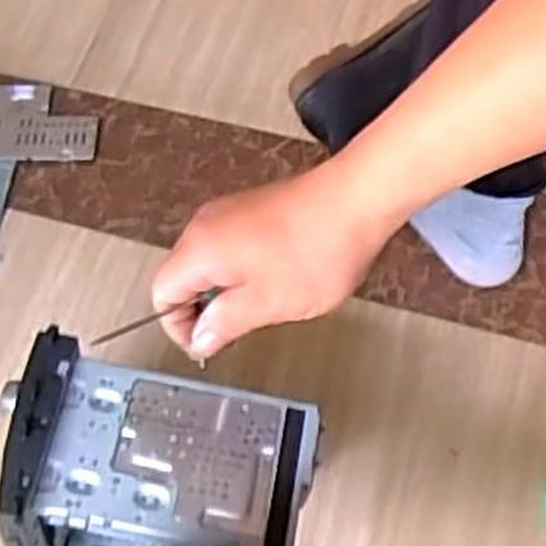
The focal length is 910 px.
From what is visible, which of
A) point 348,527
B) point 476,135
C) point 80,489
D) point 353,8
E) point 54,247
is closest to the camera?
point 476,135

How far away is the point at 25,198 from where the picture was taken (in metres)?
0.853

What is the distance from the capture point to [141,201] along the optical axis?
853mm

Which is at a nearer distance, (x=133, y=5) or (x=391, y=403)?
(x=391, y=403)

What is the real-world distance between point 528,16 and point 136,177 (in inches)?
21.55

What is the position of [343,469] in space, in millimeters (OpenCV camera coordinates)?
(54, 152, 729)

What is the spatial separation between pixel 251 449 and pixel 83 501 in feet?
0.338

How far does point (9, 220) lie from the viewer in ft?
2.752

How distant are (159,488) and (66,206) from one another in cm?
38.8

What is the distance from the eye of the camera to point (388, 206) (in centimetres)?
41.3

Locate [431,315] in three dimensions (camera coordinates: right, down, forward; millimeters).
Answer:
(135, 35, 799)

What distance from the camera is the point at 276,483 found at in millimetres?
546

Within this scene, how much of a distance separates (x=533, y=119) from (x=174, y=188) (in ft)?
1.704

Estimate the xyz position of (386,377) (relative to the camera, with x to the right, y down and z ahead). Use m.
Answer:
(0.092, 0.085, 0.767)

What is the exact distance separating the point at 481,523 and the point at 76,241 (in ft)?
1.366

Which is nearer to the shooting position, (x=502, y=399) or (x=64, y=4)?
(x=502, y=399)

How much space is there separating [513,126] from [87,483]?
31.4cm

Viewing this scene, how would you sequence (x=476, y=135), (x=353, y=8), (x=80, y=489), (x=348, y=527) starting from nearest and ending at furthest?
(x=476, y=135) < (x=80, y=489) < (x=348, y=527) < (x=353, y=8)

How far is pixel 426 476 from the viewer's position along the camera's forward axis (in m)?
0.732

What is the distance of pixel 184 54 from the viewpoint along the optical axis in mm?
937

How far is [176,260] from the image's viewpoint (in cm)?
43.8

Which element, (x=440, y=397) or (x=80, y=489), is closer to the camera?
(x=80, y=489)

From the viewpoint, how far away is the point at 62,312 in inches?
31.36
